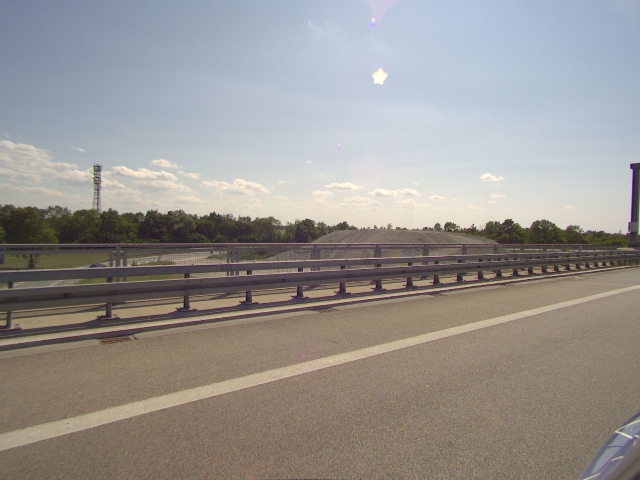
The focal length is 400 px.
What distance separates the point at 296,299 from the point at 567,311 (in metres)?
5.60

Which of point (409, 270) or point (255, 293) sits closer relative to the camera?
point (255, 293)

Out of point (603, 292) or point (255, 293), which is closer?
point (255, 293)

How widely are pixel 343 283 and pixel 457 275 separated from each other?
5.95 meters

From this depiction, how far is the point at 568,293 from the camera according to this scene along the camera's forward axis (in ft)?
36.3

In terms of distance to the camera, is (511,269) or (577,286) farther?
(511,269)

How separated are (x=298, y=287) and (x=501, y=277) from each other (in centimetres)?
852

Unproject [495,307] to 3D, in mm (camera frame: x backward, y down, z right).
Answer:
(-8682, 1397, 3780)

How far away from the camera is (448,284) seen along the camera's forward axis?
39.7 ft

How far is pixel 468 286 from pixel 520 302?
2667 mm

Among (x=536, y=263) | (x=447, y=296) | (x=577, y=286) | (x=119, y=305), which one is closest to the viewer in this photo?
(x=119, y=305)

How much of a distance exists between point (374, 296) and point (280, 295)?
2.25 meters

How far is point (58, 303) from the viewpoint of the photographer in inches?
230

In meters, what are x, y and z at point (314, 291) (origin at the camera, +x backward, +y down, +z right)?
(-9.72, 1.21, -0.13)

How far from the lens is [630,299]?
10154 mm

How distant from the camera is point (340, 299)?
352 inches

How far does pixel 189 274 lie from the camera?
7.40 metres

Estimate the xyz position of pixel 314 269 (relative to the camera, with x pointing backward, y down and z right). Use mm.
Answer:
(-10555, 738, -162)

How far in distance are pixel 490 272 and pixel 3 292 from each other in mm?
15028

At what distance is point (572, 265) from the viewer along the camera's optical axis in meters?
19.3

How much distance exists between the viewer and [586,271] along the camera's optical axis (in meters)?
18.2

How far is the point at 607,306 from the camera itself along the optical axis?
895 centimetres

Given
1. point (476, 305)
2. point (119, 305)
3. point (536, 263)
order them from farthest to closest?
point (536, 263)
point (476, 305)
point (119, 305)
